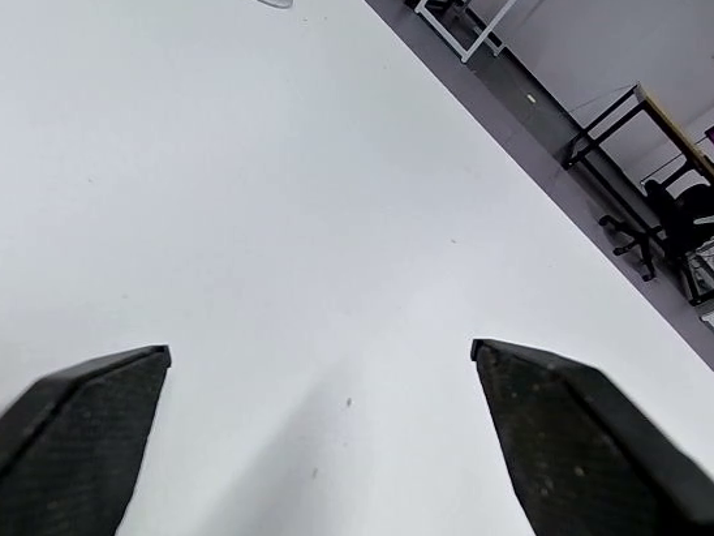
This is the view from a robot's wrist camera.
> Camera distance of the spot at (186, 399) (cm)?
Around 10 cm.
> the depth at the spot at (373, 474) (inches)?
Around 5 in.
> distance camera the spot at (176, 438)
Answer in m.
Around 0.10 m.
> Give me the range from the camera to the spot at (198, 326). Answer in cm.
Around 12 cm.
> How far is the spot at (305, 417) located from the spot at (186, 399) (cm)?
Around 4 cm.
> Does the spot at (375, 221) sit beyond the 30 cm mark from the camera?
No.
